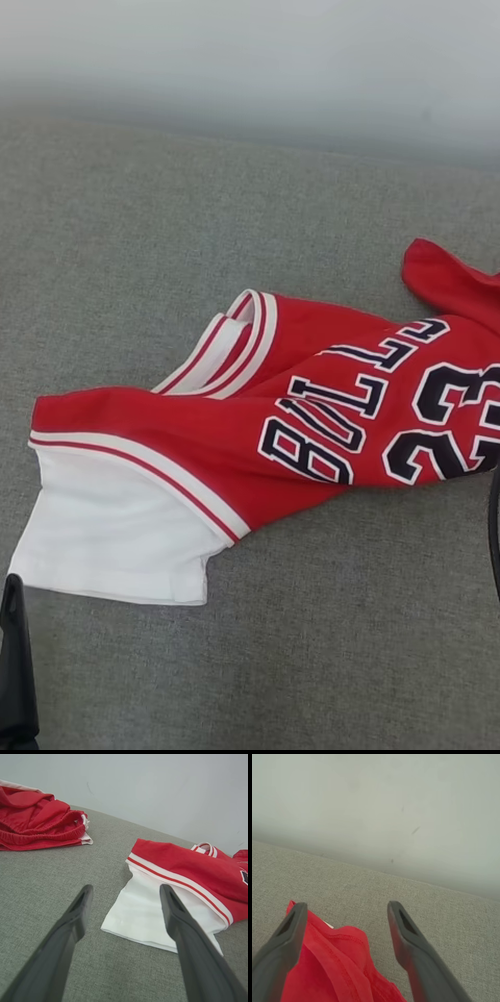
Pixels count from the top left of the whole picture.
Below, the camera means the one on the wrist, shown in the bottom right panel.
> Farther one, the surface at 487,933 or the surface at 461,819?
the surface at 461,819
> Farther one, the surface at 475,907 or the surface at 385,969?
the surface at 475,907
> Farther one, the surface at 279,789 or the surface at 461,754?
the surface at 279,789
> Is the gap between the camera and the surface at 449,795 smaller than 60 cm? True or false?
True
